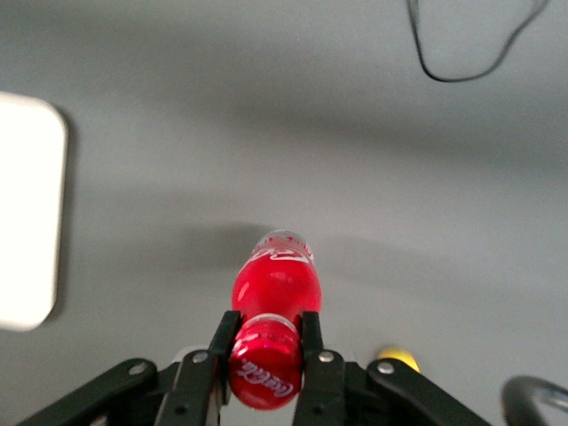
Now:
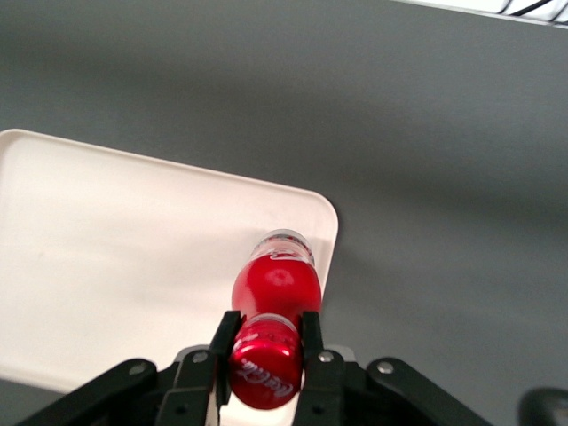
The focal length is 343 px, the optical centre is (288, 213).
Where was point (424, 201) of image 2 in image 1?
[140, 106]
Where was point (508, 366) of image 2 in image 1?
[228, 254]
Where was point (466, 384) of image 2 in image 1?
[192, 271]
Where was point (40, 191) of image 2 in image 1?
out of view
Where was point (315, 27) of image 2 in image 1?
out of view
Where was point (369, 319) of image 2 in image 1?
[101, 215]
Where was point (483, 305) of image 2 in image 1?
[201, 201]
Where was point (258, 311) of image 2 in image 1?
moved
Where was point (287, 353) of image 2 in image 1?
moved
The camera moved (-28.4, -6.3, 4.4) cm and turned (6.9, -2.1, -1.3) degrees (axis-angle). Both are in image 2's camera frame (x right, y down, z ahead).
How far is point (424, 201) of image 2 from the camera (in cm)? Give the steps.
Same point in image 1: (140, 106)
Lens distortion: small
With the camera's turn undone = (140, 106) rotated by (-6.9, 2.1, 1.3) degrees = (161, 148)
Parallax in x = 161 − 424 = -263 px
Pixels from centre = 161 − 288 = -127 px
Depth = (focal length × move right − pixels from centre × move ahead) / parallax = (343 × (-28.4) − (-127) × 4.4) / (-263) = (-9741.2 − (-558.8)) / (-263) = -9182.4 / (-263) = 34.9 cm
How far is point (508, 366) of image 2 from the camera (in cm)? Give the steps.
Same point in image 1: (228, 254)
Lens distortion: small
With the camera's turn undone = (228, 254) rotated by (-6.9, 2.1, 1.3) degrees = (238, 295)
Parallax in x = 238 − 508 = -270 px
Pixels from centre = 238 − 288 = -50 px
Depth = (focal length × move right − pixels from centre × move ahead) / parallax = (343 × (-28.4) − (-50) × 4.4) / (-270) = (-9741.2 − (-220)) / (-270) = -9521.2 / (-270) = 35.3 cm
